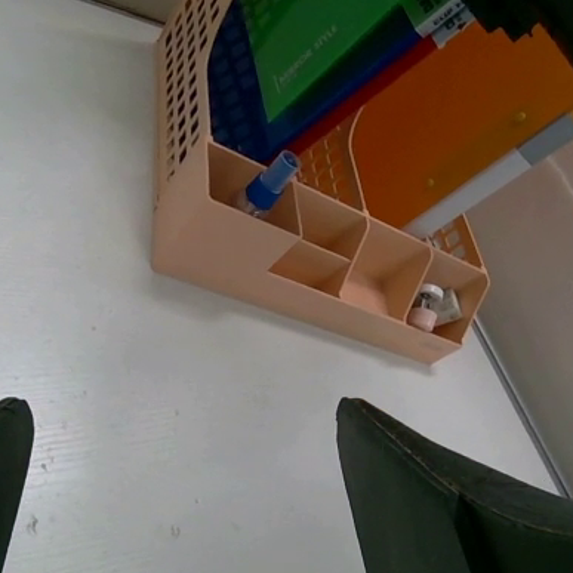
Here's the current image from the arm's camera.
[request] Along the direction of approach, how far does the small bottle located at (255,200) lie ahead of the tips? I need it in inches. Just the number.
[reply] 10.5
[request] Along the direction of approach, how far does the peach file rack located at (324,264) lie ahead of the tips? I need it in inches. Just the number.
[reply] 10.8
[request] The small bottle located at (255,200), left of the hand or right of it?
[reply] right
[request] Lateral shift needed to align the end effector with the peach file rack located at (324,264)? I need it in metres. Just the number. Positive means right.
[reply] 0.106
